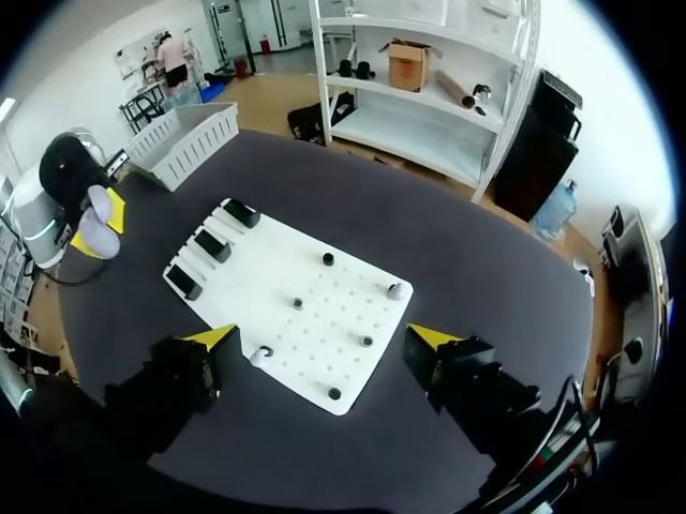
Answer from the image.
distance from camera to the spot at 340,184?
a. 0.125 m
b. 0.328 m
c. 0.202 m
b
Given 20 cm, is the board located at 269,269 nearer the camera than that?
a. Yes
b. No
b
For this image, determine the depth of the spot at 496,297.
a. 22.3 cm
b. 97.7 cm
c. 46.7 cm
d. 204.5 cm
a
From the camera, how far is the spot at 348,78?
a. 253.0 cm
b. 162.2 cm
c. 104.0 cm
c
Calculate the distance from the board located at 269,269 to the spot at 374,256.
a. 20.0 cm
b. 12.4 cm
b
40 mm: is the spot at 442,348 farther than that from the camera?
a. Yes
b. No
a
